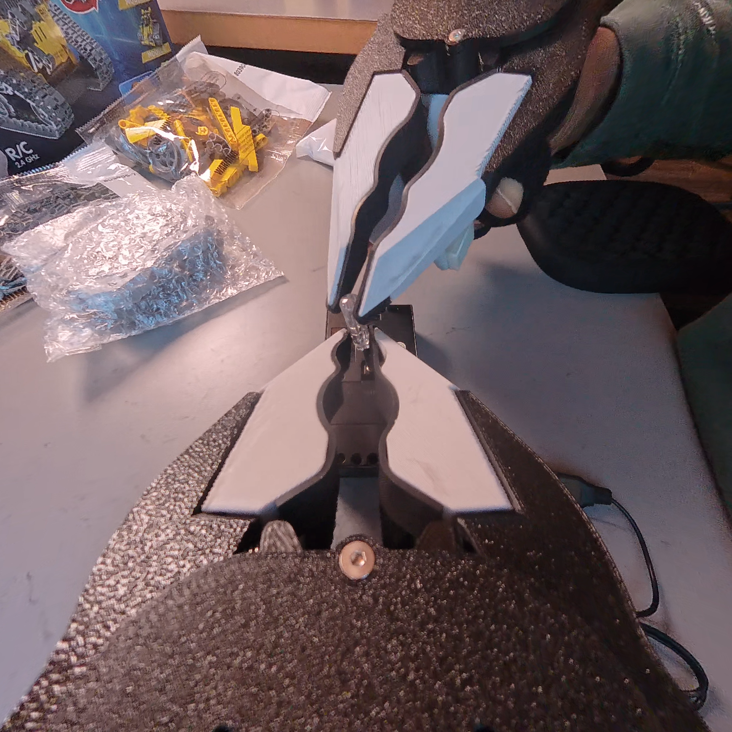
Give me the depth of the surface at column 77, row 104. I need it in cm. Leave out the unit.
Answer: 33.6
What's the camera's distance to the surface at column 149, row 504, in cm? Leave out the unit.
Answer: 6.5
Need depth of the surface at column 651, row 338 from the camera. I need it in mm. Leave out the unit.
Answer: 217
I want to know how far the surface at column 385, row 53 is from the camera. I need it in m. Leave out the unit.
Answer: 0.134
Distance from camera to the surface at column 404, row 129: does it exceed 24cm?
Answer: No
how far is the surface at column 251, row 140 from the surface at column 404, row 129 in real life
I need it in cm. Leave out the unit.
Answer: 27.3
